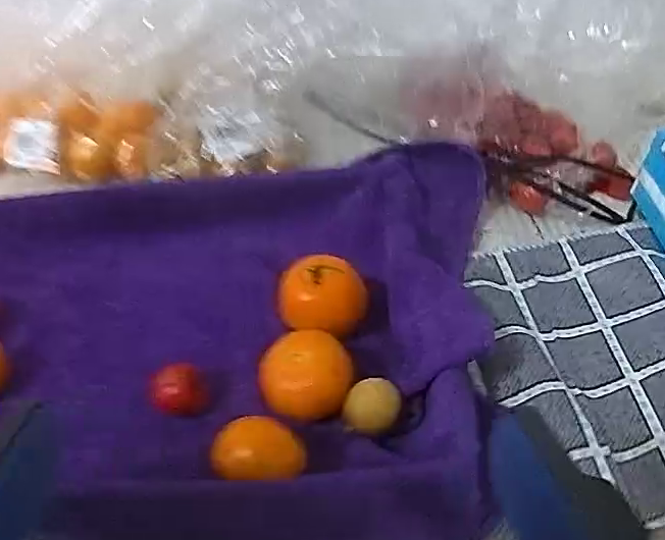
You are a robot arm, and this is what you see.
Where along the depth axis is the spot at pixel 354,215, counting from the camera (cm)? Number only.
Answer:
36.2
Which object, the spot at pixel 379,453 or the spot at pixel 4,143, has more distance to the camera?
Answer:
spot at pixel 4,143
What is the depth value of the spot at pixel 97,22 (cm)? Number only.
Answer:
41.5
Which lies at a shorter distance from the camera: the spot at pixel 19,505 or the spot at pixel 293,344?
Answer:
spot at pixel 19,505
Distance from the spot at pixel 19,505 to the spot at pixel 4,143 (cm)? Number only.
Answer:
43.5
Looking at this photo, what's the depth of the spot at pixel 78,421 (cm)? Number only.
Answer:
27.7
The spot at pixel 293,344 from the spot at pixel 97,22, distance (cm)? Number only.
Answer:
30.0
